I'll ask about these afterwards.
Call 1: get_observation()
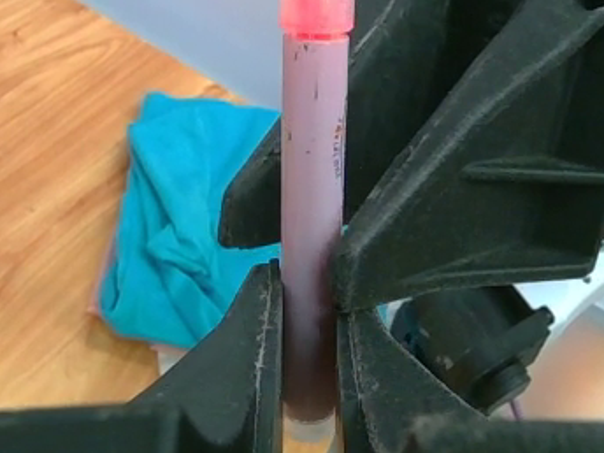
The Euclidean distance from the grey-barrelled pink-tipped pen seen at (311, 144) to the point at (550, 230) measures 3 in.
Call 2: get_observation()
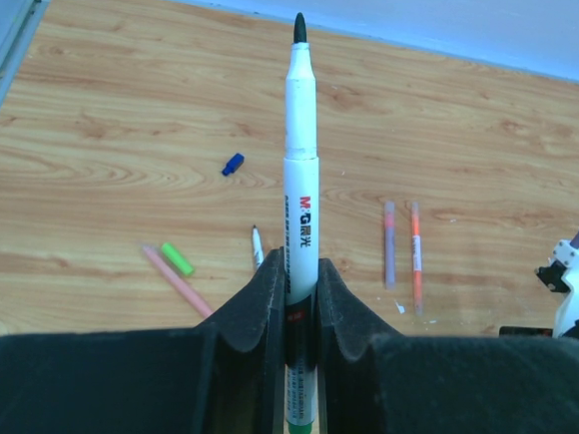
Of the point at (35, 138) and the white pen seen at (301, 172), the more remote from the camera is the point at (35, 138).
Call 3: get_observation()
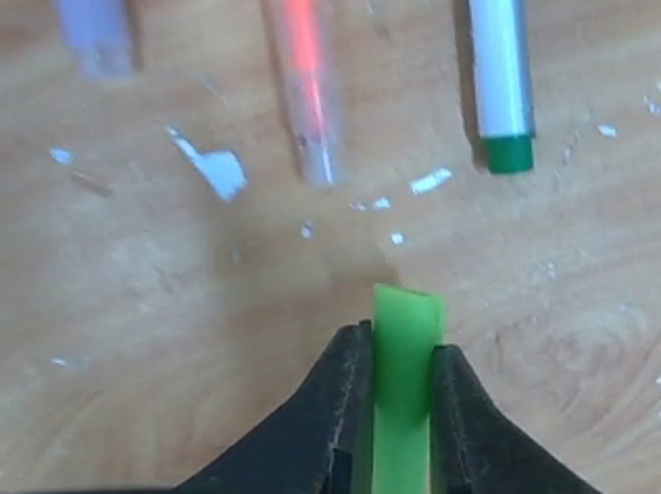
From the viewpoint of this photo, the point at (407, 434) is 6 in away.
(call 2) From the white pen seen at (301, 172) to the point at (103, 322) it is 14 in.
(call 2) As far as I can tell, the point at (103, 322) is 15 in from the camera.
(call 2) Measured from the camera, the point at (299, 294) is 4 in away.
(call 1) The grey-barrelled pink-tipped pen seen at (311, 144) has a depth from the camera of 4 in.
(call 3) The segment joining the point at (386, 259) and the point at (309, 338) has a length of 1 in.
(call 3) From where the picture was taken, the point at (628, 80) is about 6 in away.
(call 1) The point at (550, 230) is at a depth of 6 in.
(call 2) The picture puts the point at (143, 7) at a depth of 24 in.
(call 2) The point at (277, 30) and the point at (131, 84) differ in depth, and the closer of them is the point at (131, 84).
